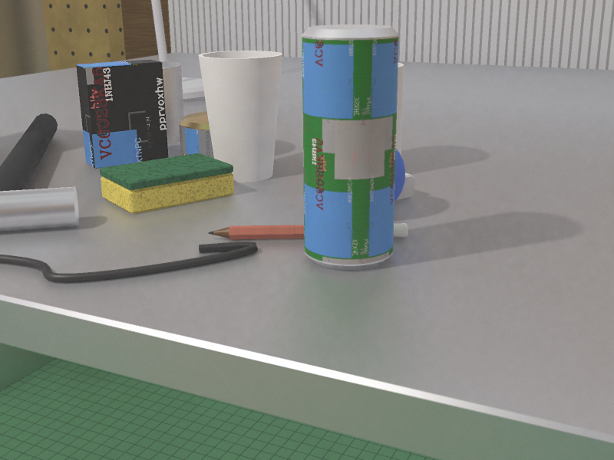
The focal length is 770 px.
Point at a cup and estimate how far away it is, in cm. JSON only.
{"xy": [242, 109], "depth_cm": 60.8}
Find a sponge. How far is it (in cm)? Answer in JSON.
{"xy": [166, 182], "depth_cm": 55.8}
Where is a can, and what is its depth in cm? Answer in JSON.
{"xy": [349, 143], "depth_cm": 41.4}
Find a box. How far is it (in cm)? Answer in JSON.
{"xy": [123, 112], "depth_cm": 68.3}
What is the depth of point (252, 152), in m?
0.625
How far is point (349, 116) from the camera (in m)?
0.410
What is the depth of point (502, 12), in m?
1.406
